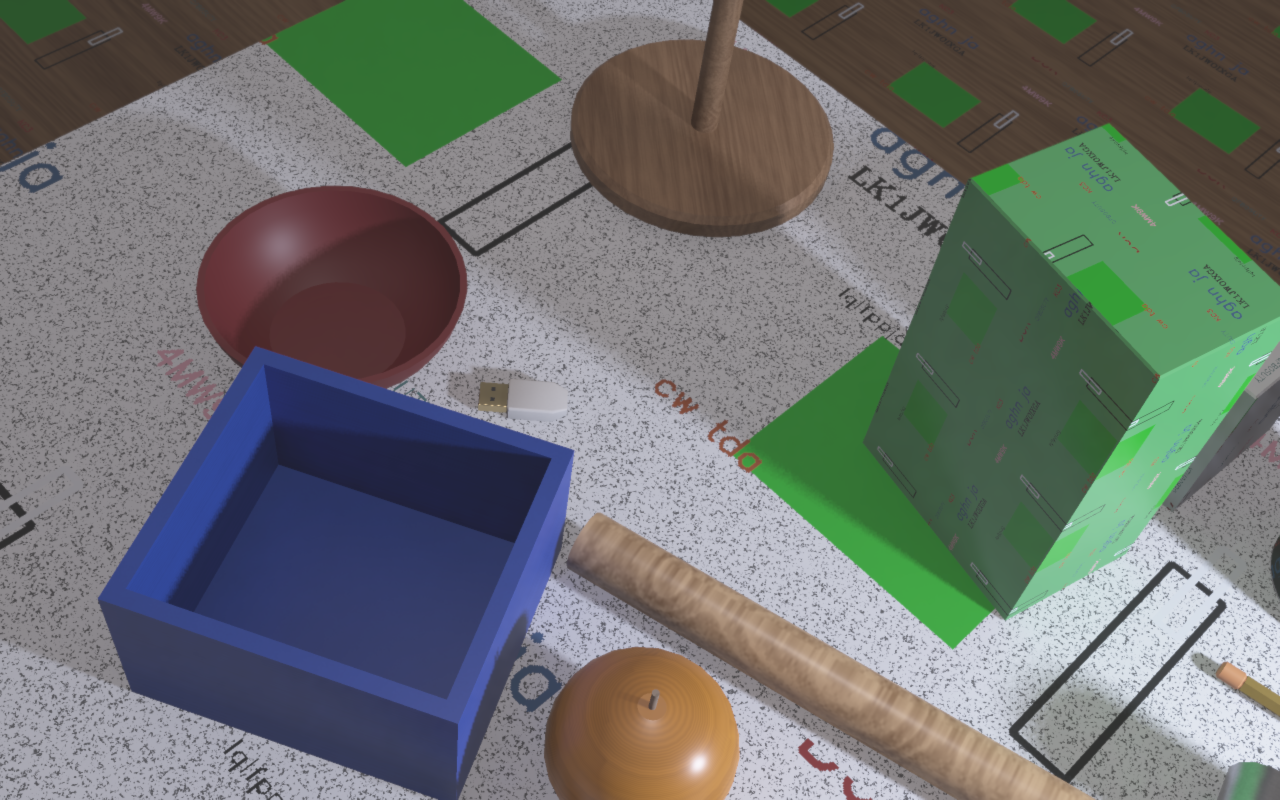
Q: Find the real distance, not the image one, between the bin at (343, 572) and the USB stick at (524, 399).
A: 4.2 inches.
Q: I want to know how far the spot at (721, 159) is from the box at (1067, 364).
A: 10.0 inches.
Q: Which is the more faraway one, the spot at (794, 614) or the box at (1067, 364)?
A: The spot at (794, 614).
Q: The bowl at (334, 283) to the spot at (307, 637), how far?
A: 6.7 inches.
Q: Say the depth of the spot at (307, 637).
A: 21.7 inches.
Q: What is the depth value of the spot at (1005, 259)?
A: 20.0 inches.
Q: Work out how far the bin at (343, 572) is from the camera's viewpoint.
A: 22.4 inches.
